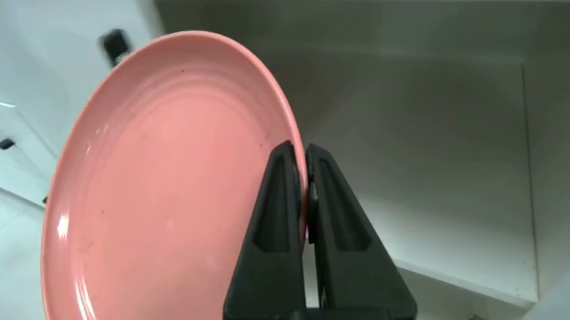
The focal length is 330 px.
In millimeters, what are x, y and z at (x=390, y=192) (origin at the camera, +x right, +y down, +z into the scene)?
(151, 48, 471)

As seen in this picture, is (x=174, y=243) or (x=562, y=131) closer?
(x=174, y=243)

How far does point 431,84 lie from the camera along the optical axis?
65.8 cm

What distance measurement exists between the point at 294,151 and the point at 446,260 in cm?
35.2

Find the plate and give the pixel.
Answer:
(160, 182)

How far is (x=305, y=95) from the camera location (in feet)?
2.176

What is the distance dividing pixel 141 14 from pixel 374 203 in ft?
1.188

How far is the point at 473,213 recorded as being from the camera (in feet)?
1.406

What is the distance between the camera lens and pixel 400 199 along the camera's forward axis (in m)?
0.460

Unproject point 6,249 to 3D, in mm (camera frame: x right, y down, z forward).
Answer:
(-881, 284, 997)

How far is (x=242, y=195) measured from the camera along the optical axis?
0.465 feet

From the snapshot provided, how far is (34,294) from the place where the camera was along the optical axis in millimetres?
881

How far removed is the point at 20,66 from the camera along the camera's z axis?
466 millimetres

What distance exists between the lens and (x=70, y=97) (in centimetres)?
45.5

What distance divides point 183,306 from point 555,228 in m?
0.389

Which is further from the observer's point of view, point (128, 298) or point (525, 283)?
point (525, 283)

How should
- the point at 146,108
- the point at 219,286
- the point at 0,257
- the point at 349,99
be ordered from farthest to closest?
the point at 0,257
the point at 349,99
the point at 146,108
the point at 219,286

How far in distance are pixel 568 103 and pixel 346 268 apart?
1.499 ft
